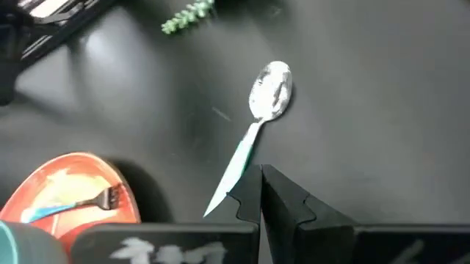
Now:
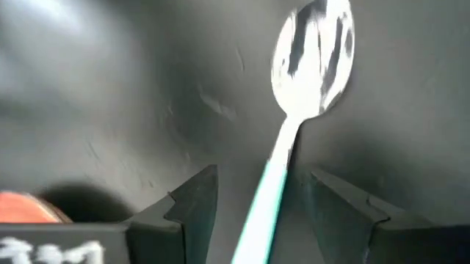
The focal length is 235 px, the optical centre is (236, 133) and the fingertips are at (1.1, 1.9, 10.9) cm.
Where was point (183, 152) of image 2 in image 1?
[194, 138]
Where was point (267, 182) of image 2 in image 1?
[239, 152]
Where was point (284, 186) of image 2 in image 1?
[249, 157]
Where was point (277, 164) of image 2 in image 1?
[247, 144]
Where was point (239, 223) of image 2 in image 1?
[219, 176]
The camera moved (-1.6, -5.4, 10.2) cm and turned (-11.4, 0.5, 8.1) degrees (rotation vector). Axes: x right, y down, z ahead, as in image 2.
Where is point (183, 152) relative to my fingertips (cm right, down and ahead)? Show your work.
Match in image 1: (194, 138)
Lens distortion: small
Without the rotation = (194, 138) rotated by (11.4, -0.5, -8.1) degrees = (189, 97)
Shift in y = 97 - 152 = -55 px
Pixels from centre = 97 - 133 = -36 px
Depth = (focal length * move down - pixels from centre * move ahead) / shift = (235 * (-5.4) - (-36) * 10.2) / (-55) = (-1269 - (-367.2)) / (-55) = -901.8 / (-55) = 16.4 cm
Right of the camera = (x - centre x) * depth / focal length = (183 - 236) * 16.4 / 235 = -3.7 cm
Down from the camera = (y - centre y) * depth / focal length = (152 - 133) * 16.4 / 235 = 1.3 cm
Offset = (right, down, depth) - fingertips = (-3.7, 1.3, 16.4) - (1.1, 1.9, 10.9) = (-4.8, -0.6, 5.5) cm
Between the fingers? no
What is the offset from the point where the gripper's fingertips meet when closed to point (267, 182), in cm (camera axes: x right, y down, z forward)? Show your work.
Match in image 1: (239, 152)
Lens distortion: small
Without the rotation = (239, 152) rotated by (11.4, -0.5, -8.1) degrees = (236, 105)
Shift in y = 105 - 182 = -77 px
Pixels from centre = 105 - 133 = -28 px
Depth = (focal length * move down - pixels from centre * move ahead) / shift = (235 * (-5.4) - (-28) * 10.2) / (-77) = (-1269 - (-285.6)) / (-77) = -983.4 / (-77) = 12.8 cm
Right of the camera = (x - centre x) * depth / focal length = (267 - 236) * 12.8 / 235 = 1.7 cm
Down from the camera = (y - centre y) * depth / focal length = (182 - 133) * 12.8 / 235 = 2.7 cm
Offset = (right, down, depth) - fingertips = (1.7, 2.7, 12.8) - (1.1, 1.9, 10.9) = (0.6, 0.8, 1.9) cm
Between the fingers? maybe
